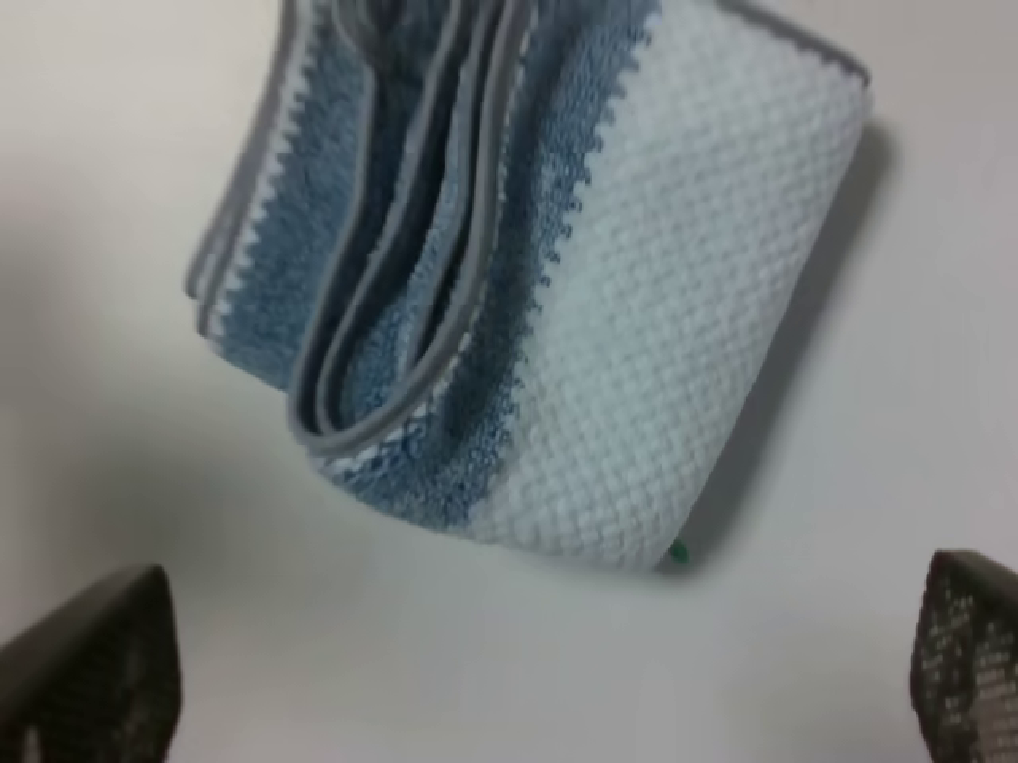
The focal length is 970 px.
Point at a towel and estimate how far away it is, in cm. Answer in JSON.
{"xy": [511, 237], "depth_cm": 28.1}
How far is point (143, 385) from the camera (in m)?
0.367
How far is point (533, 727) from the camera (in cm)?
37.7
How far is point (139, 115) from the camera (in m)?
0.355
